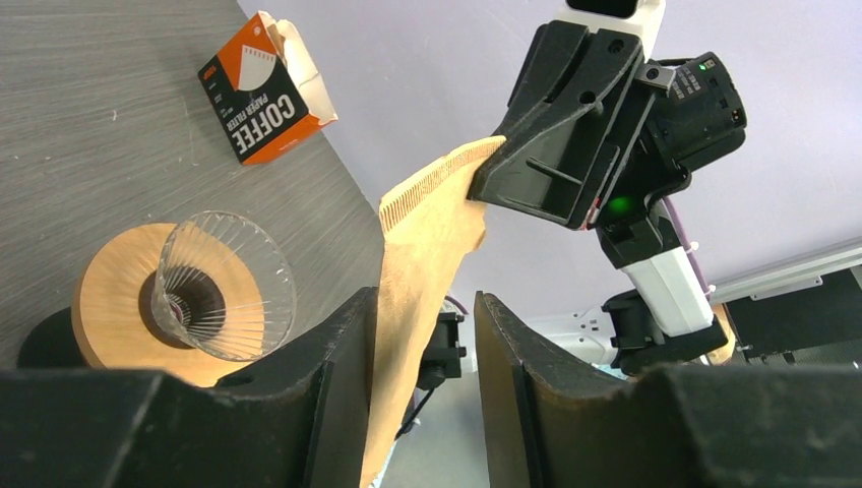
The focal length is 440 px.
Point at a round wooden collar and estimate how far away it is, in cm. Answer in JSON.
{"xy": [118, 343], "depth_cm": 24.6}
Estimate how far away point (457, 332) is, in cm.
57.2
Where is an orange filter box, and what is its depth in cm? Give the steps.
Pixel: (261, 80)
Edges: (216, 111), (312, 62)
Apparent size = √((312 - 216)² + (111 - 62)²) = 108 px
Actual size ≈ 14.1 cm
Distance from the camera = focal length · actual size / apparent size = 440 · 14.1 / 108 = 57.4 cm
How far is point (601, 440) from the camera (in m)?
0.046
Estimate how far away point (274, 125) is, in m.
0.535
